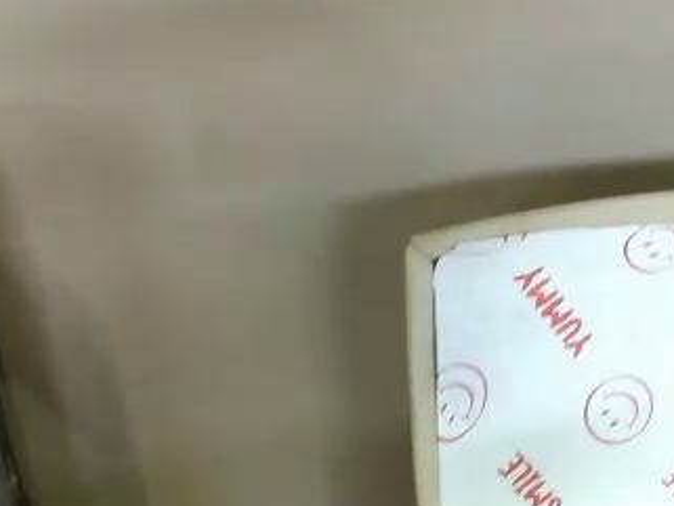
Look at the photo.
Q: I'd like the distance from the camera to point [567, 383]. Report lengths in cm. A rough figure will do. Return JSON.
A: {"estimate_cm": 17}
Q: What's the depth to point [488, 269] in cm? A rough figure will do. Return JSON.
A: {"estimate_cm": 17}
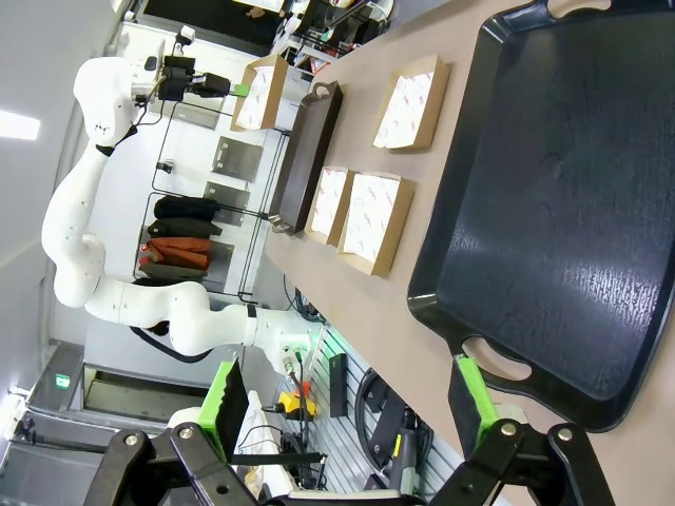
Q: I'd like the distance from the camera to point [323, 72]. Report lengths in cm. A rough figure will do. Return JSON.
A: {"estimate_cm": 105}
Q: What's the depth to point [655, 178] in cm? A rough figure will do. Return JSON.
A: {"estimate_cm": 22}
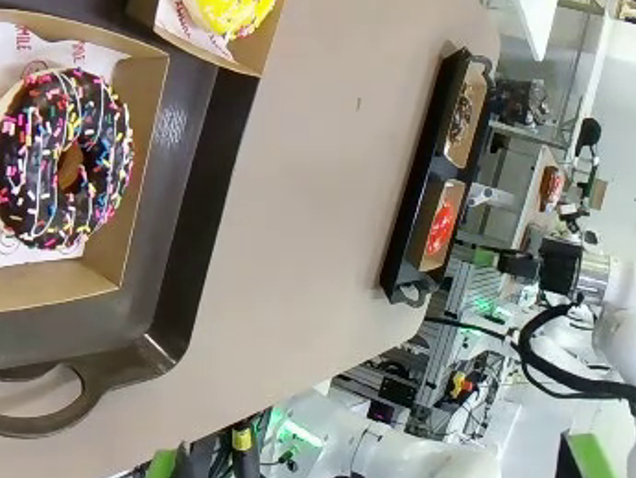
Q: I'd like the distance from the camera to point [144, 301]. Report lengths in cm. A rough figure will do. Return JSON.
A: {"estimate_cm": 48}
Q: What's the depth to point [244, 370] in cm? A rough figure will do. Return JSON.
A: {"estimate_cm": 66}
